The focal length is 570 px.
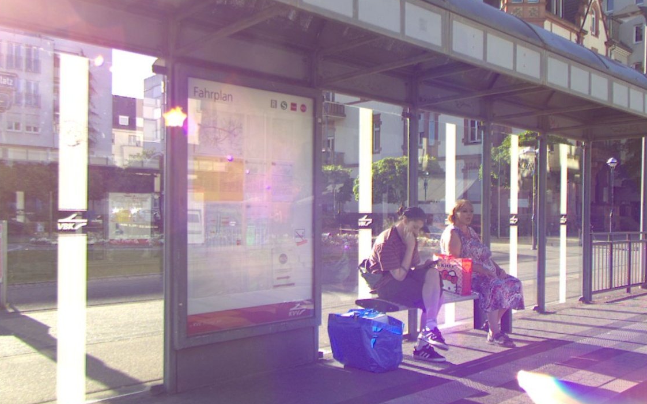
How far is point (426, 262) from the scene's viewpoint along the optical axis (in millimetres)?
4832

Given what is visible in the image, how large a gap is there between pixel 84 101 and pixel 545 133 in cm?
579

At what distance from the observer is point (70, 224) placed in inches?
135

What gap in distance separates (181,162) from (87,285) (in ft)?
3.18

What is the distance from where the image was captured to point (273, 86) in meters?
4.26

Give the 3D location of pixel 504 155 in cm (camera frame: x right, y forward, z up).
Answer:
(830, 2659, 205)

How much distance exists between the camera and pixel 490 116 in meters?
6.49

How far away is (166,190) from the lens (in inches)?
154

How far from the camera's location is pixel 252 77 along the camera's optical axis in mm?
4183

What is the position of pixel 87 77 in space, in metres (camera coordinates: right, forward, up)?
(-1.48, 3.56, 0.75)

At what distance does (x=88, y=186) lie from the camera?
352 centimetres

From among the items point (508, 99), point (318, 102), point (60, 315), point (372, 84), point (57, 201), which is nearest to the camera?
point (57, 201)

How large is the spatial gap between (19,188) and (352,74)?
29.6 meters

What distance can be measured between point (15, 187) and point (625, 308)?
29673 millimetres

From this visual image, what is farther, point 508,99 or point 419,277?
point 508,99

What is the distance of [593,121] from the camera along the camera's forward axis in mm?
6925

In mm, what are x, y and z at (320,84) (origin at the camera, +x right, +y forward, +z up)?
(-33, 4733, 930)

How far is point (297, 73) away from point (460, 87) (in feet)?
7.26

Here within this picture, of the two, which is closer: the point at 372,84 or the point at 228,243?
the point at 228,243

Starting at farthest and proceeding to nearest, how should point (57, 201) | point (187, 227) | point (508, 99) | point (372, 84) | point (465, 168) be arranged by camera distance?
point (465, 168)
point (508, 99)
point (372, 84)
point (187, 227)
point (57, 201)

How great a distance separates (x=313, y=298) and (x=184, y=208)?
533 cm

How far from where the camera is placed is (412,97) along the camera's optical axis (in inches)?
220

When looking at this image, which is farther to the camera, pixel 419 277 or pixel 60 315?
pixel 60 315
